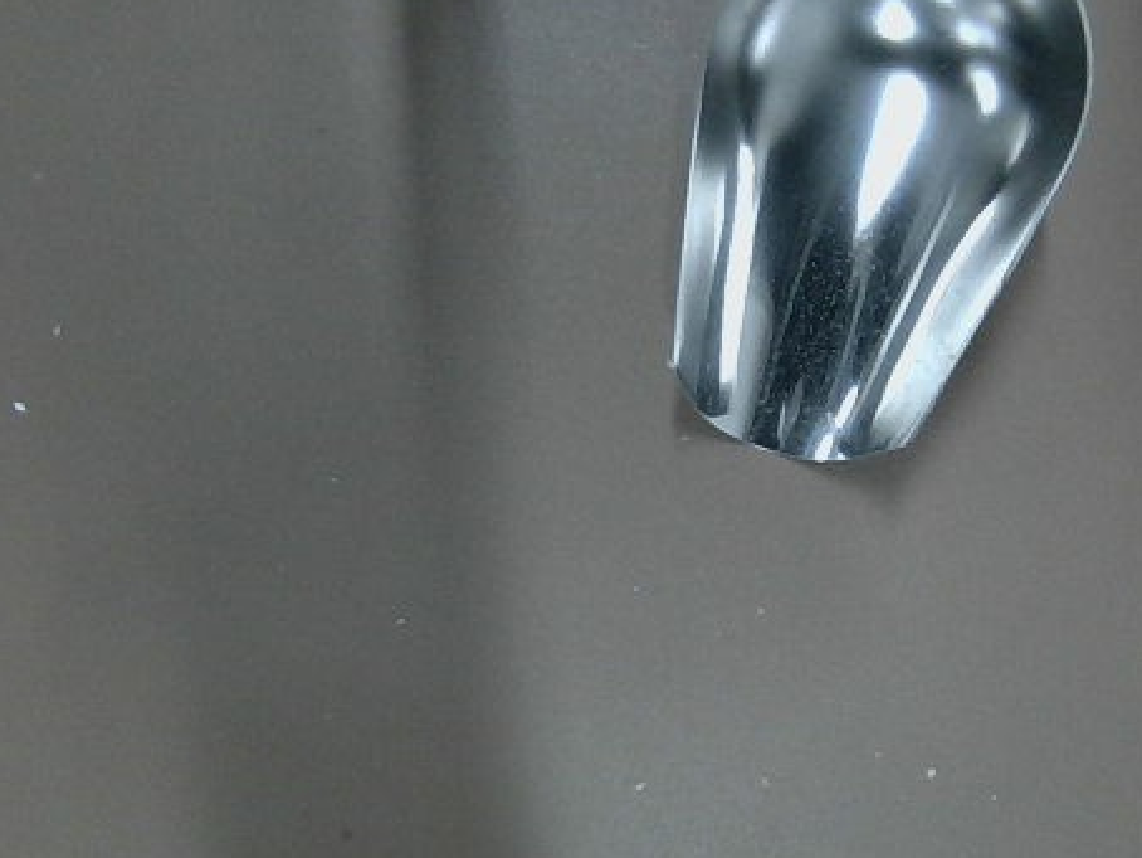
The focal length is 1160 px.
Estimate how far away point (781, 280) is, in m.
0.307
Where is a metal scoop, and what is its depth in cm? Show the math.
Location: (879, 177)
Edges: (693, 147), (1049, 202)
Span in pixels = √((1049 - 693)² + (202 - 147)²) = 360 px
Real span ≈ 9.5 cm
Depth = focal length × real span / span in pixels = 1160 × 9.5 / 360 = 30.6 cm
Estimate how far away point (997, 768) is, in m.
0.335
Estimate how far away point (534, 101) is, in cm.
32.3
